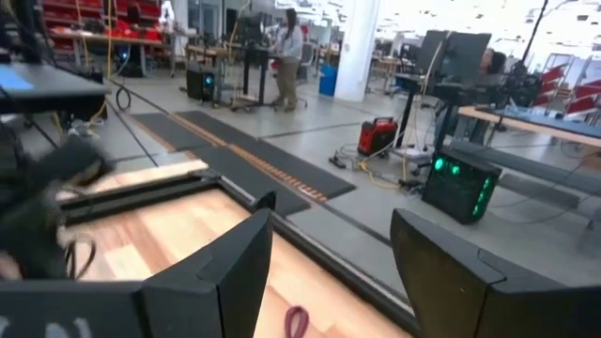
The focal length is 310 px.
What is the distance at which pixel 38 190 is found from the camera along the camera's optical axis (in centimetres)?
21.0

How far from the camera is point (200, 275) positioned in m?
0.061

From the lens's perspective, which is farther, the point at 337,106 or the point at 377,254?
the point at 337,106

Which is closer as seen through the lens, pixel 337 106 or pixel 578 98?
pixel 578 98

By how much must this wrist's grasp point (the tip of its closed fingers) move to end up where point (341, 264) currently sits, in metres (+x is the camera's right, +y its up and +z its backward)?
(0.053, -0.140, -0.408)

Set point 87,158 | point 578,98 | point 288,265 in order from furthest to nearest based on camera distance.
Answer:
point 578,98 → point 288,265 → point 87,158

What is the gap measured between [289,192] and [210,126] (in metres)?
1.832

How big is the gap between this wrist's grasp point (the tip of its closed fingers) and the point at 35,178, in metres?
0.220

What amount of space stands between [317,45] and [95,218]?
5761 mm

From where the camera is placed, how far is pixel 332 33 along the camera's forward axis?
5643 millimetres

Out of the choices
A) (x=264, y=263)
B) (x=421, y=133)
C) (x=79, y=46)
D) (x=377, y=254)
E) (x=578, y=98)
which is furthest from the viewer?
(x=79, y=46)

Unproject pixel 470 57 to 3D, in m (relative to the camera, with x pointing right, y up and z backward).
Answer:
(1.504, 1.032, -2.737)

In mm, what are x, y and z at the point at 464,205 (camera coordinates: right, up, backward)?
(1308, -275, -2473)

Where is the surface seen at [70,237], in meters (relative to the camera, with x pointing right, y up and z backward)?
(-0.396, -0.111, -0.510)

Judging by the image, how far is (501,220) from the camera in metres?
2.605

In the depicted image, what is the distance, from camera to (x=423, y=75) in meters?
3.101

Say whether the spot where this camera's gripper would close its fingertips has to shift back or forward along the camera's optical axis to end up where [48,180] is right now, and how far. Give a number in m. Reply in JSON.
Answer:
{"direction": "forward", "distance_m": 0.100}

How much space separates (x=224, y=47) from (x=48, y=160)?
531.6 centimetres

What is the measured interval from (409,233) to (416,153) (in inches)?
143.11

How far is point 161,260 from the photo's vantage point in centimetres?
49.2

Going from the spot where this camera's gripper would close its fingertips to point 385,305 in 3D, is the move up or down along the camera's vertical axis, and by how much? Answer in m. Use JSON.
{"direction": "down", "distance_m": 0.181}

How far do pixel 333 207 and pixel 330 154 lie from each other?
3.864 ft

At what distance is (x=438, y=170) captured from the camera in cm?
268.4

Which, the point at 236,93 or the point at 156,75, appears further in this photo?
the point at 156,75

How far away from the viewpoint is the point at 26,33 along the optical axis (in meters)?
1.057

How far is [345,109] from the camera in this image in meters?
5.644

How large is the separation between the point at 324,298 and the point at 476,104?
9.405ft
